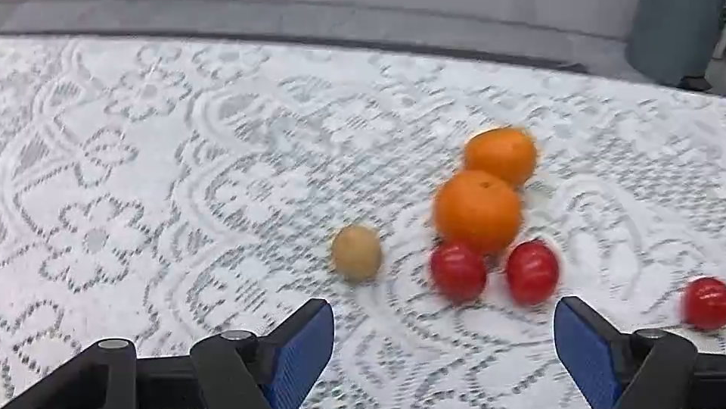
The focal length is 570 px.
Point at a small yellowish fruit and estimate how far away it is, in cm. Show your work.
Location: (358, 245)
Endpoints: (356, 224), (356, 282)
Span in pixels = 282 − 224 = 58 px
True span ≈ 2.9 cm
Distance from the camera = focal length × true span / span in pixels = 570 × 2.9 / 58 = 28.5 cm
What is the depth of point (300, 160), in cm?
34.4
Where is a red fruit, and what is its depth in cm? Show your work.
Location: (530, 269)
Endpoints: (526, 241), (539, 302)
Span in pixels = √((539 − 526)² + (302 − 241)²) = 62 px
True span ≈ 3.2 cm
Distance from the camera = focal length × true span / span in pixels = 570 × 3.2 / 62 = 29.4 cm
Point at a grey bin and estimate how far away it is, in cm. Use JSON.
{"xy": [677, 19], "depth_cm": 141.0}
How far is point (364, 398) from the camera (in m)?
0.23
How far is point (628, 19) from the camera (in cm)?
162.6
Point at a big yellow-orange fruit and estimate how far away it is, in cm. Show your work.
Location: (476, 210)
Endpoints: (437, 194), (520, 227)
Span in pixels = √((520 − 437)² + (227 − 194)²) = 89 px
True span ≈ 4.7 cm
Distance from the camera = focal length × true span / span in pixels = 570 × 4.7 / 89 = 30.1 cm
